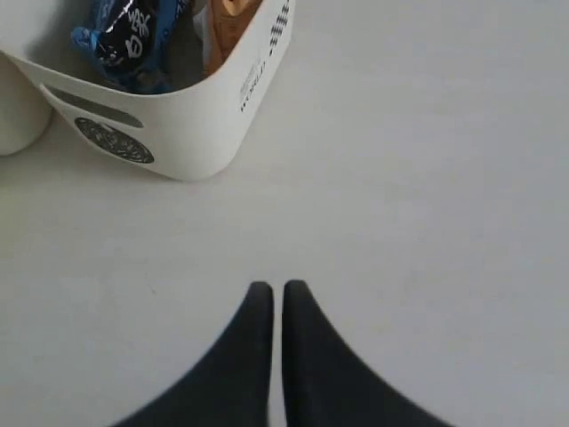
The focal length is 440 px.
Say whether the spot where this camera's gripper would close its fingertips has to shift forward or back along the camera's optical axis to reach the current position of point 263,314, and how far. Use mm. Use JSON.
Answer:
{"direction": "back", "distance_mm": 24}

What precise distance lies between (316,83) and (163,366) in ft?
0.970

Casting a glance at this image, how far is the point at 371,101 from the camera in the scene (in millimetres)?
438

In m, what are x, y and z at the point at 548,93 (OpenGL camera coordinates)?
(0.264, 0.101, -0.441)

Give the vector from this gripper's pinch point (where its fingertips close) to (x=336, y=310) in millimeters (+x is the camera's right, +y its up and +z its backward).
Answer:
(44, -62, -236)

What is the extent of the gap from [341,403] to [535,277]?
0.364 metres

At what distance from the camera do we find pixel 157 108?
0.894 feet

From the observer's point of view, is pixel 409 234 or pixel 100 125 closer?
pixel 100 125

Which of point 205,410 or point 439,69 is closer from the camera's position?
point 205,410

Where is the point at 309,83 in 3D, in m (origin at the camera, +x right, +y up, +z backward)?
(0.027, 0.114, -0.447)

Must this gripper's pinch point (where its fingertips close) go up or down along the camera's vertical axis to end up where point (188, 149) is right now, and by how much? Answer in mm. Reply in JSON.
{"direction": "up", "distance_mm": 67}

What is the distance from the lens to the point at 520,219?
0.388 m

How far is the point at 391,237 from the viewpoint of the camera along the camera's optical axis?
14.99 inches

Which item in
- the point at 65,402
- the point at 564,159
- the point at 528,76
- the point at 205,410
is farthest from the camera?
the point at 528,76

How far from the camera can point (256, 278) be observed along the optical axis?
1.203ft

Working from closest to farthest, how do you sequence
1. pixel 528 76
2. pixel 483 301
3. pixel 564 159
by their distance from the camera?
pixel 483 301
pixel 564 159
pixel 528 76

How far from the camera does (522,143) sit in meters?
0.418

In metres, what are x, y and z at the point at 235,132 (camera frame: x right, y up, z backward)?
(-0.041, 0.052, -0.371)

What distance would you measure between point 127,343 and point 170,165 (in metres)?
0.145

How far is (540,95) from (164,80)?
14.41 inches

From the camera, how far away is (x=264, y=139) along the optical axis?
0.421m

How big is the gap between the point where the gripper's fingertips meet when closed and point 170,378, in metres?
0.256

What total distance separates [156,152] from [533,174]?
33.4 centimetres

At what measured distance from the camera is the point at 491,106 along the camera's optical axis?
0.435 metres

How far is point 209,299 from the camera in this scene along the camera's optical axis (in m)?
0.360

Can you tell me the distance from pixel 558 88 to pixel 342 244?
277 millimetres
